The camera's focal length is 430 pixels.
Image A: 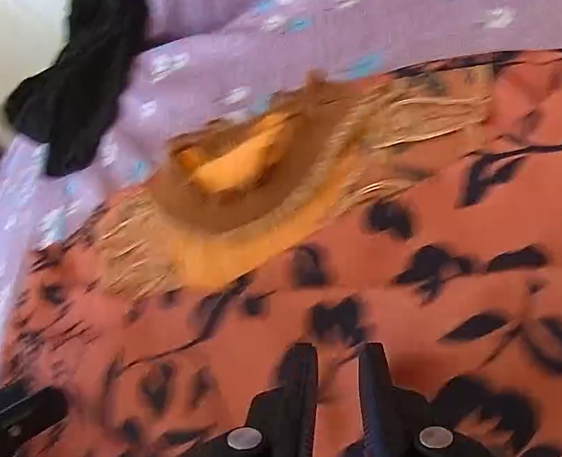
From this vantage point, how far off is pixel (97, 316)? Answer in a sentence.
Pixel (97, 316) sits 242 mm from the camera.

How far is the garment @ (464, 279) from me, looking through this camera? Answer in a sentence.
The garment @ (464, 279) has a depth from the camera of 130 mm.

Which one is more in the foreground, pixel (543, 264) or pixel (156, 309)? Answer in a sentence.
Of pixel (543, 264) and pixel (156, 309), the shallower in depth is pixel (543, 264).

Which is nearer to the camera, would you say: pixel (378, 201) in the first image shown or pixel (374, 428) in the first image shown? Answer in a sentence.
Measured from the camera, the closer of pixel (378, 201) in the first image shown and pixel (374, 428) in the first image shown is pixel (374, 428) in the first image shown.

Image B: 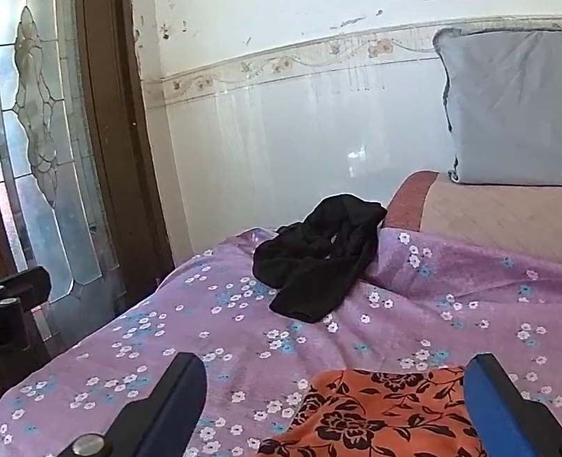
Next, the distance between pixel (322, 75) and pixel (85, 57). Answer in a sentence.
The distance from pixel (322, 75) to pixel (85, 57) is 755 mm.

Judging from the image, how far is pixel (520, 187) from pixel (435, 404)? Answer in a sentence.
The actual distance between pixel (520, 187) and pixel (435, 404) is close to 576 mm.

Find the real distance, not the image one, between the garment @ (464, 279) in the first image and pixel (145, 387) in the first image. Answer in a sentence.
Between the garment @ (464, 279) in the first image and pixel (145, 387) in the first image, the distance is 141 mm.

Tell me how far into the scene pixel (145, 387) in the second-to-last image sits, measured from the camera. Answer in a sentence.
The camera sees pixel (145, 387) in the second-to-last image at a depth of 177 mm.

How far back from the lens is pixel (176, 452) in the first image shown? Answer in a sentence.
The distance from the camera to pixel (176, 452) in the first image shown is 153 mm.

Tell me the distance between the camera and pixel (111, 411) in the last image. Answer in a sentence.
From the look of it, pixel (111, 411) in the last image is 609 mm from the camera.

